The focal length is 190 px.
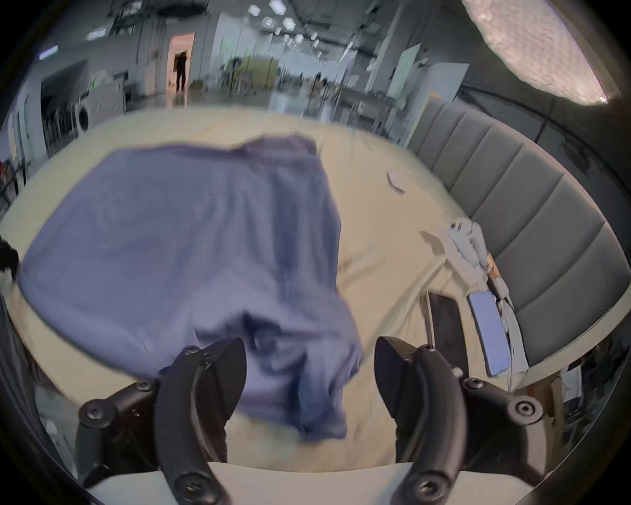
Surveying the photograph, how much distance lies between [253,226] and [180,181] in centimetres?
20.1

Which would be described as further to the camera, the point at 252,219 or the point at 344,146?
the point at 344,146

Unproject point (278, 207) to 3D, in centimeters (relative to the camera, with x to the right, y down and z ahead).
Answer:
(-5.8, -7.1, 29.7)

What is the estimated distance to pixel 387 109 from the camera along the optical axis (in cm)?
253.3

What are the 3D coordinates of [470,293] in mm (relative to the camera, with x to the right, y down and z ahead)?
(304, 79, 295)

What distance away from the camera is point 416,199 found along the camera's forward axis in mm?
478

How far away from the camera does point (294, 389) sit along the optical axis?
0.143 metres

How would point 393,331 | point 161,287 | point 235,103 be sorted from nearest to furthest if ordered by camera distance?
1. point 161,287
2. point 393,331
3. point 235,103

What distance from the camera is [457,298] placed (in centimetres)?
28.2

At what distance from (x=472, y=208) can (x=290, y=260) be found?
62.7 cm

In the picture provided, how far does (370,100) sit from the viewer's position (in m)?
2.327

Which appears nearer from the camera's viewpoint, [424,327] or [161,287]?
[161,287]

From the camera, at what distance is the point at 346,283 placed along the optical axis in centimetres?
24.7

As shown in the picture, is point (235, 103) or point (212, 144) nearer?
point (212, 144)

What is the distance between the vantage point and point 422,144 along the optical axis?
0.773 metres

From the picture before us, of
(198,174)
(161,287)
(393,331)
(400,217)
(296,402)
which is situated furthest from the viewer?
(400,217)

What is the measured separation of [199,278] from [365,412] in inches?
9.02

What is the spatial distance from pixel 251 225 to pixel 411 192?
0.452 metres

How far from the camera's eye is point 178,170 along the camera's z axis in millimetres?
315

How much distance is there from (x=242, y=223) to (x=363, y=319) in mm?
206

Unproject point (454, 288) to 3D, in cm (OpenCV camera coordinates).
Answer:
(25.7, 6.5, 29.5)

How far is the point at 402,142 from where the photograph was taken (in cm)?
279.2

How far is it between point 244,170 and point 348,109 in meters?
3.628
